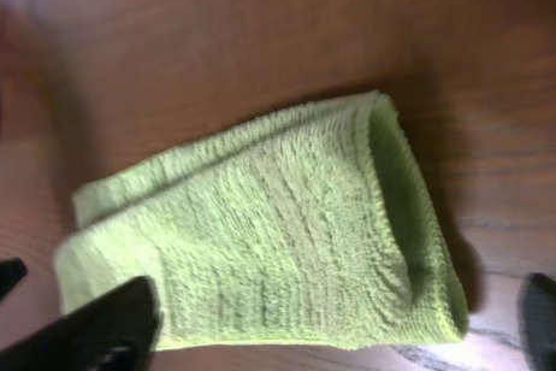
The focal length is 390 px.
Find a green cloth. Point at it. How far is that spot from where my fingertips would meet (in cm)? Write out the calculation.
Where the fingertips would meet: at (332, 305), depth: about 9.5 cm
Green cloth: at (271, 219), depth: about 17.3 cm
Forward = object depth - fingertip depth = 17.3 - 9.5 = 7.8 cm
Right of the fingertips: about -2.7 cm
Down from the fingertips: about -0.9 cm
Distance = sqrt(forward^2 + right^2 + down^2) = sqrt(7.8^2 + (-2.7)^2 + (-0.9)^2) = 8.3 cm
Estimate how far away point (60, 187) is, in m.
0.348
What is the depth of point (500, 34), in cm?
13.0
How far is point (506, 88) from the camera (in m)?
0.130
